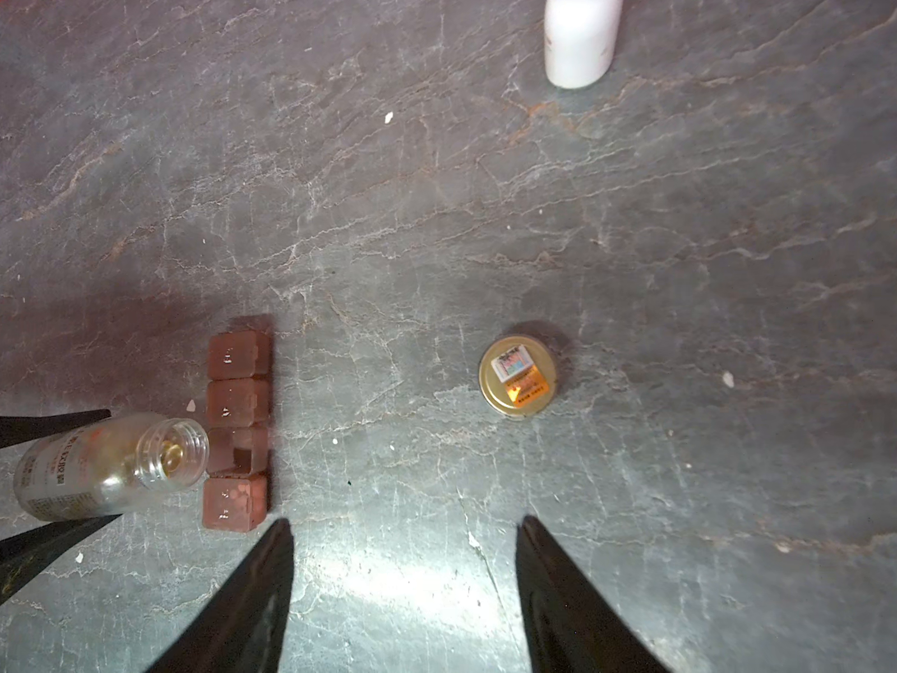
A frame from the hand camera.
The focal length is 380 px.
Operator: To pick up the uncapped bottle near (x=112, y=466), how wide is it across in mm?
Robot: 48
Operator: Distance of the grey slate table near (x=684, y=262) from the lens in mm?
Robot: 181
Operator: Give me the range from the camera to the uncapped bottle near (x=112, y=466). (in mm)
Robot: 194
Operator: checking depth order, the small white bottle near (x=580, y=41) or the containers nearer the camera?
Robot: small white bottle
